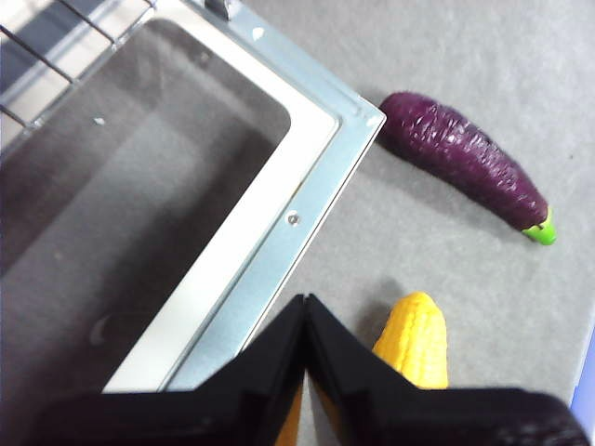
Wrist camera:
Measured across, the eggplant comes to 1.6 inches.
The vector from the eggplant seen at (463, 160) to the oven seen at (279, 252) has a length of 6.1 inches.
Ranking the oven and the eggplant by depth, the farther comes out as the eggplant.
